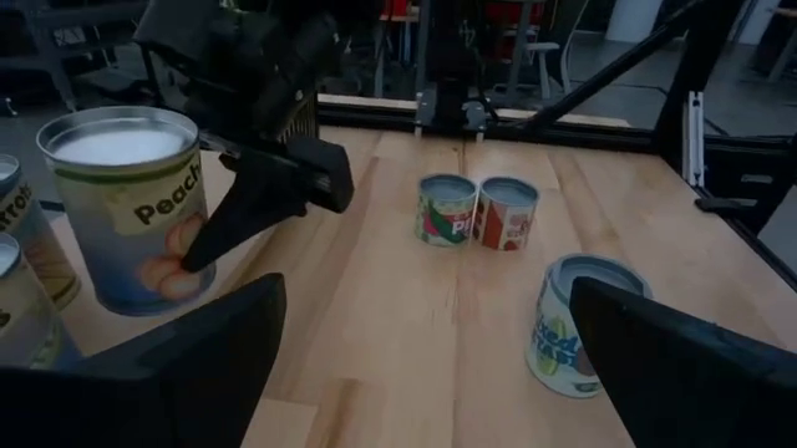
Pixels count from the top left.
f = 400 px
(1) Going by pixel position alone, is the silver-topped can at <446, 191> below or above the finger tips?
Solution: above
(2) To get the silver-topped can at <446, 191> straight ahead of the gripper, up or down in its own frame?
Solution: down
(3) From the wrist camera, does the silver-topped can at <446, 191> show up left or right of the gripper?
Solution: right
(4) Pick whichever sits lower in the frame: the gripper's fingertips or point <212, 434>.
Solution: point <212, 434>
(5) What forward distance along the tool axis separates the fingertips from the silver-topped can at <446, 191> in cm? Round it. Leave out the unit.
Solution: 33
